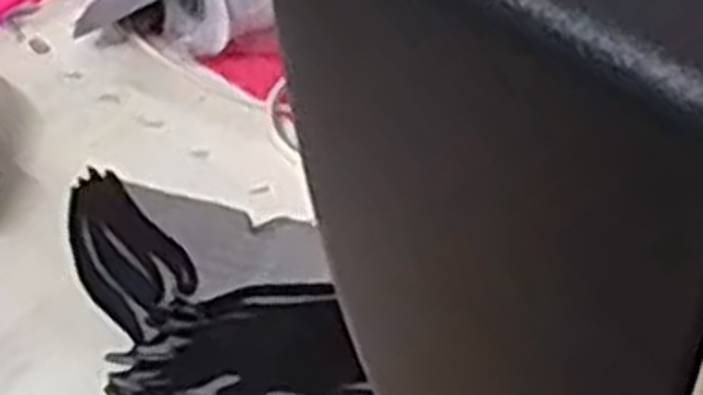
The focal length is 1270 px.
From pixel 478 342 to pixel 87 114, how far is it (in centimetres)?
57.0

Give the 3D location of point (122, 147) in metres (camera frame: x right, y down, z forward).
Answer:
(-0.134, -0.029, 0.745)

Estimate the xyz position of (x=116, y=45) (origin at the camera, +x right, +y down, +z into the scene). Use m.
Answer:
(-0.147, -0.095, 0.801)

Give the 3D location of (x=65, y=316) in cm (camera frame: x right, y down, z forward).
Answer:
(-14.5, 6.0, 63.9)

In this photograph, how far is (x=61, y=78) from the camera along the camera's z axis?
789mm

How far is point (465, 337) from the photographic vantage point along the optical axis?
0.750 ft

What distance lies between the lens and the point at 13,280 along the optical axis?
2.166 feet

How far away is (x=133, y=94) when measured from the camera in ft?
2.548

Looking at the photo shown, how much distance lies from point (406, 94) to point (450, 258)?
3.4 centimetres

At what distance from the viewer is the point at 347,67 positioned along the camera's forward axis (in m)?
0.197

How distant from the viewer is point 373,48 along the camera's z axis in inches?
7.71

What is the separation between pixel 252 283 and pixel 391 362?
0.367 meters

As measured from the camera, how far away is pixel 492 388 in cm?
23.2

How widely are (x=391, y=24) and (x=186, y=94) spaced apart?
591 mm

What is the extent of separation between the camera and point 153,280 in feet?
1.923

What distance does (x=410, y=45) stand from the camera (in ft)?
0.646
